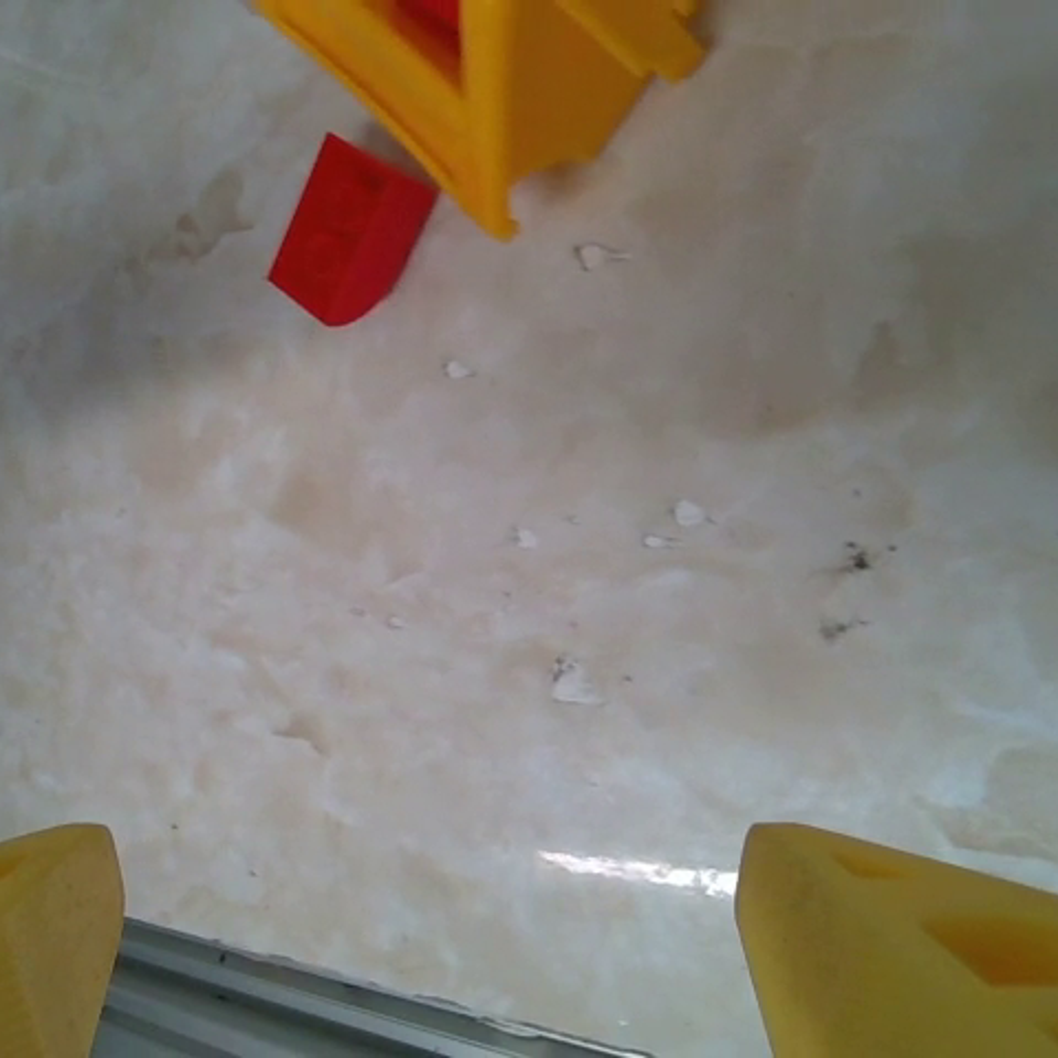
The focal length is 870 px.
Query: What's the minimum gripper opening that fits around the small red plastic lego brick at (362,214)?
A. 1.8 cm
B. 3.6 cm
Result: B
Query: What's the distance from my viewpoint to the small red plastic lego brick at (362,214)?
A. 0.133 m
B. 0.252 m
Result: B
